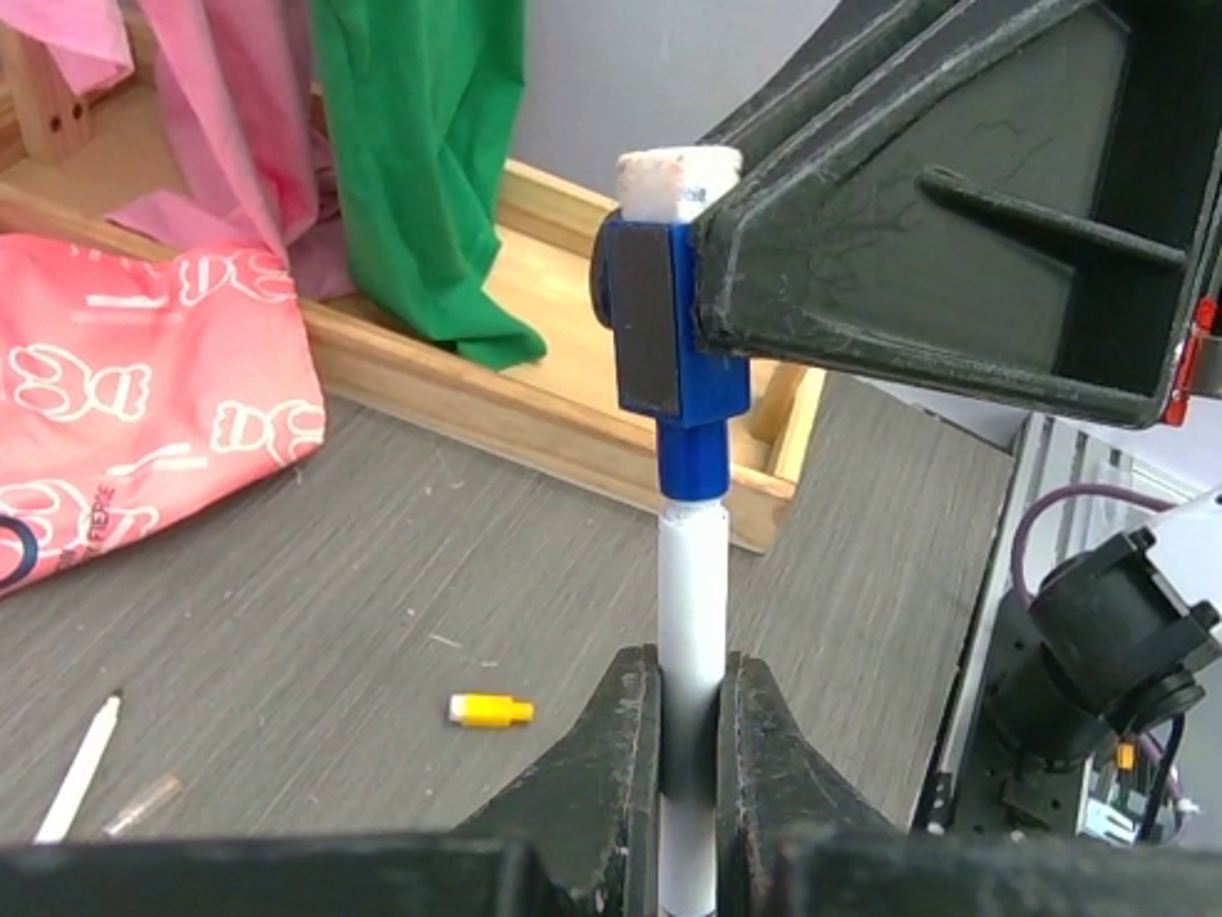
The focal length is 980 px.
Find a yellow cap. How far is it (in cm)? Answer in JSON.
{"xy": [473, 709], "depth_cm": 48.3}
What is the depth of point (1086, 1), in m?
0.120
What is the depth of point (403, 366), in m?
0.569
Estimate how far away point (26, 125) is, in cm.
62.4
